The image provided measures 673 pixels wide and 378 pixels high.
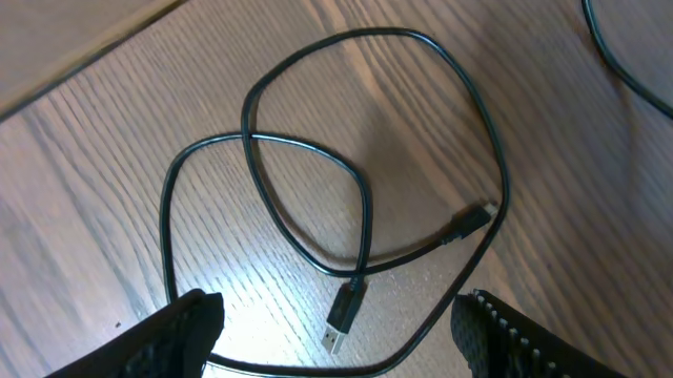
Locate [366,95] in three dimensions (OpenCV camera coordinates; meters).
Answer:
(0.017, -0.058, 0.210)

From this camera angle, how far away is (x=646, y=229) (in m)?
0.199

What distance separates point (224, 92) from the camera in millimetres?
213

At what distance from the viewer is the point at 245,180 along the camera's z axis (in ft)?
0.685

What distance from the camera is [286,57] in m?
0.214

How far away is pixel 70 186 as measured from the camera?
8.37 inches

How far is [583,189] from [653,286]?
0.068 meters

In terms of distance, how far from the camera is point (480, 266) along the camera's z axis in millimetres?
200

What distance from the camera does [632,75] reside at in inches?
8.11

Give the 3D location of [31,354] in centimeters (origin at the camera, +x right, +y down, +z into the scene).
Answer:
(-18.7, 10.0, 20.6)

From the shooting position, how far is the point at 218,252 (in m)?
0.206

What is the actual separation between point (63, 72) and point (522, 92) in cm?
28.9

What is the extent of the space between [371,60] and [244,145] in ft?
0.310

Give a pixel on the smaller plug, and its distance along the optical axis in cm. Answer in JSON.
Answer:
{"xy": [475, 219], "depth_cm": 20.2}

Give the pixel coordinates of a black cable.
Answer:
[249, 134]

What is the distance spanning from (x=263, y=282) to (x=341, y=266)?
1.88 inches
